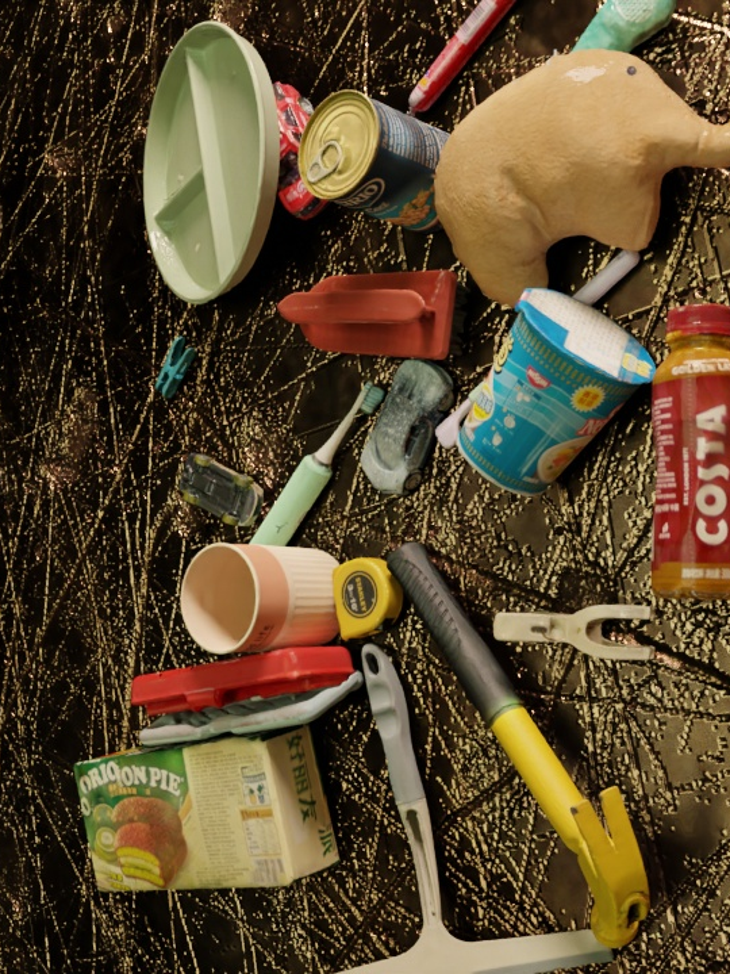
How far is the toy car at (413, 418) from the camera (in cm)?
91.9
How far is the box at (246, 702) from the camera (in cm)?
98.0
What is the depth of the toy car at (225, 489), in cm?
104.6
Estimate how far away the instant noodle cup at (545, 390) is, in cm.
80.7
